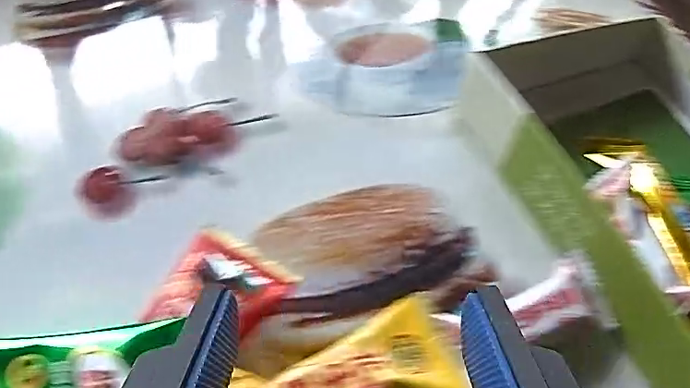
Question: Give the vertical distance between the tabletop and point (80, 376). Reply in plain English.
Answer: It's 0.017 meters up.

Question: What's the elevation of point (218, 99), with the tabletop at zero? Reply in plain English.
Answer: It's 0.000 meters up.

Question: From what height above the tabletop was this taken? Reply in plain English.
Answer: The camera is at 0.179 meters.

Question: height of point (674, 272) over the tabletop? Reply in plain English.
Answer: It's 0.028 meters up.

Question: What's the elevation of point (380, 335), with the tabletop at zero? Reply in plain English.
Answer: It's 0.018 meters up.

